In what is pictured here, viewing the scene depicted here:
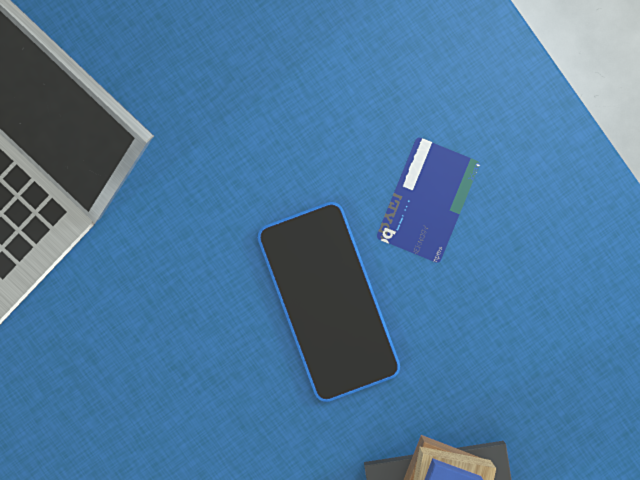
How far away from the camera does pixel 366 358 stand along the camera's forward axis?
1.715 meters

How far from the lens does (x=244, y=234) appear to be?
67.82 inches

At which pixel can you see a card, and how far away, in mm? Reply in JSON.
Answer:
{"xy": [428, 200], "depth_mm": 1722}

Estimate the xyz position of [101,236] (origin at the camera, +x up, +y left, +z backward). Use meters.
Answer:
(0.003, 0.171, -1.723)

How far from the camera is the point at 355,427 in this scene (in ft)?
5.657

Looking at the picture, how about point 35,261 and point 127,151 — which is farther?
point 35,261

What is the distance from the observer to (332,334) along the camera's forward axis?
171.5cm

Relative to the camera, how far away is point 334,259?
1715 millimetres

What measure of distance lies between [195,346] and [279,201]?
5.17 inches

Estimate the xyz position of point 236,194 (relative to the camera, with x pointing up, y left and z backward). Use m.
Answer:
(0.036, 0.065, -1.722)

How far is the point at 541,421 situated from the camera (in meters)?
1.724

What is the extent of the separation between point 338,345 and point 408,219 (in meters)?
0.113

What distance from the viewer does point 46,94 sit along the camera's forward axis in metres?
1.595

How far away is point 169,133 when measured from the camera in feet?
5.649

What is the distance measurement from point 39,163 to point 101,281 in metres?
0.105

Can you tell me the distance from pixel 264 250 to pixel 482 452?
230mm

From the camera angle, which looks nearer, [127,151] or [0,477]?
[127,151]
